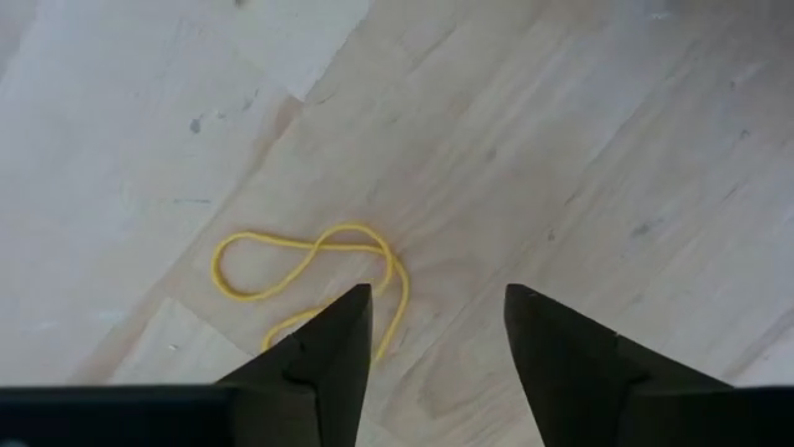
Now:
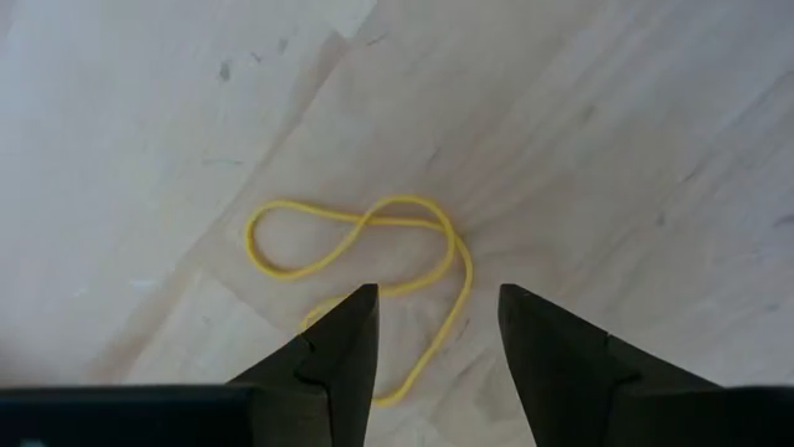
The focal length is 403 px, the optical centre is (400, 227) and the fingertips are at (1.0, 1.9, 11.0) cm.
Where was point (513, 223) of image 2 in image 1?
[438, 244]
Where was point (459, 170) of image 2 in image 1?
[393, 202]
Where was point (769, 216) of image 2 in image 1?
[630, 226]
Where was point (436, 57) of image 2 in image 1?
[372, 113]
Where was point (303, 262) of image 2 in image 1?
[264, 286]
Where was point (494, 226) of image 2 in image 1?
[424, 247]
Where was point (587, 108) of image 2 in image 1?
[491, 149]
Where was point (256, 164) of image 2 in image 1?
[222, 202]
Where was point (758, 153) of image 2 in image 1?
[615, 179]
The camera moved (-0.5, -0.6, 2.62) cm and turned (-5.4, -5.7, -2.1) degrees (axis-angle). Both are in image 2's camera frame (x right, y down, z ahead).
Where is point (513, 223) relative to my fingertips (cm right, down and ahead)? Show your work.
Same point in image 1: (438, 244)
Lens distortion: small
Without the rotation = (438, 244) rotated by (5.4, 5.7, 2.1) degrees = (479, 208)
Shift in x = 479 - 513 = -34 px
Pixels from centre = 479 - 400 = 79 px
Depth = (focal length × move right - pixels from centre × move ahead) / shift = (403 × (-0.5) - 79 × 2.62) / (-34) = (-201.5 - 206.98) / (-34) = -408.48 / (-34) = 12.0 cm
Right of the camera = (x - centre x) × depth / focal length = (513 - 400) × 12.0 / 403 = 3.4 cm
Down from the camera = (y - centre y) × depth / focal length = (223 - 227) × 12.0 / 403 = -0.1 cm
From the fingertips = (right, down, depth) - fingertips = (3.4, -0.1, 12.0) - (1.0, 1.9, 11.0) = (2.4, -2.0, 1.0) cm
If I closed now, would that point be between the fingertips? no
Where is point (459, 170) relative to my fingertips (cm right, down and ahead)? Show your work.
Same point in image 1: (393, 202)
Lens distortion: small
Without the rotation = (393, 202) rotated by (5.4, 5.7, 2.1) degrees = (435, 164)
Shift in x = 435 - 459 = -24 px
Pixels from centre = 435 - 400 = 35 px
Depth = (focal length × move right - pixels from centre × move ahead) / shift = (403 × (-0.5) - 35 × 2.62) / (-24) = (-201.5 - 91.7) / (-24) = -293.2 / (-24) = 12.2 cm
Right of the camera = (x - centre x) × depth / focal length = (459 - 400) × 12.2 / 403 = 1.8 cm
Down from the camera = (y - centre y) × depth / focal length = (170 - 227) × 12.2 / 403 = -1.7 cm
From the fingertips = (right, down, depth) - fingertips = (1.8, -1.7, 12.2) - (1.0, 1.9, 11.0) = (0.8, -3.6, 1.2) cm
If I closed now, would that point be between the fingertips? no
